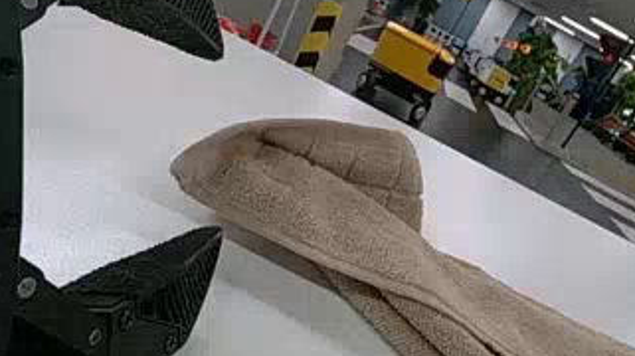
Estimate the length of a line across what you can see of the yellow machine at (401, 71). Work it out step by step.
Actual span ≈ 68.9 cm
Edges: (372, 56), (437, 90)
Apparent span = √((437 - 372)² + (90 - 56)²) = 73 px
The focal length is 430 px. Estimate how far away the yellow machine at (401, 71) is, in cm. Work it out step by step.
Distance from the camera = focal length · actual span / apparent span = 430 · 68.9 / 73 = 405.8 cm
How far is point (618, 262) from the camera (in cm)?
53.8
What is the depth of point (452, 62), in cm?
398.2
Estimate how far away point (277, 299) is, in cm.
22.4
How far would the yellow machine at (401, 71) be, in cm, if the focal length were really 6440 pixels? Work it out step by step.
Distance from the camera = focal length · actual span / apparent span = 6440 · 68.9 / 73 = 6078.3 cm
